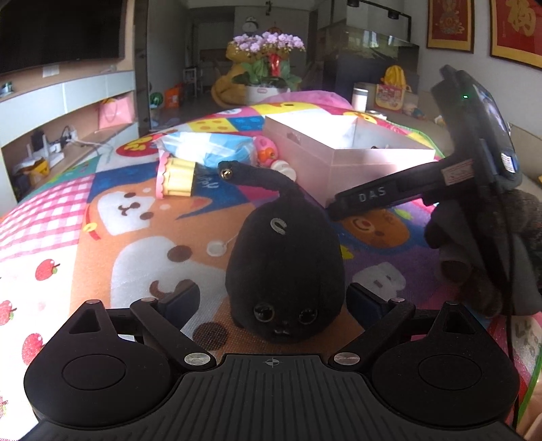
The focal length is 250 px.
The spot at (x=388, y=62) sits 201.3 cm from the camera.
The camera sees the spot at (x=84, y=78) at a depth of 110.6 cm.
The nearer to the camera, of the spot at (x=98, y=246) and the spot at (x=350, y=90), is the spot at (x=98, y=246).
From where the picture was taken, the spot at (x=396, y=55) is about 216.1 cm away.
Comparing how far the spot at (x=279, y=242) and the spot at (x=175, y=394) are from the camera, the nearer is the spot at (x=175, y=394).
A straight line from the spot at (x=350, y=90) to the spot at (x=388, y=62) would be 57.2 cm long.
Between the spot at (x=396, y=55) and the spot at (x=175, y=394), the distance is 322.4 cm.
